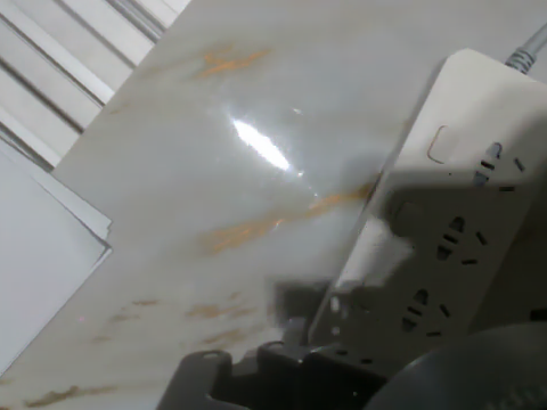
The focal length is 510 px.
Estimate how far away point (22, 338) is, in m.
0.289
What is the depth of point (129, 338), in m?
0.292
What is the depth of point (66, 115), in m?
0.282
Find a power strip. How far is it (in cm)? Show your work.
Position in the image: (459, 182)
Endpoints: (376, 188), (504, 253)
Span in the image = √((504 - 376)² + (253 - 188)²) = 144 px
True span ≈ 7.4 cm
Depth = focal length · true span / span in the image = 510 · 7.4 / 144 = 26.2 cm
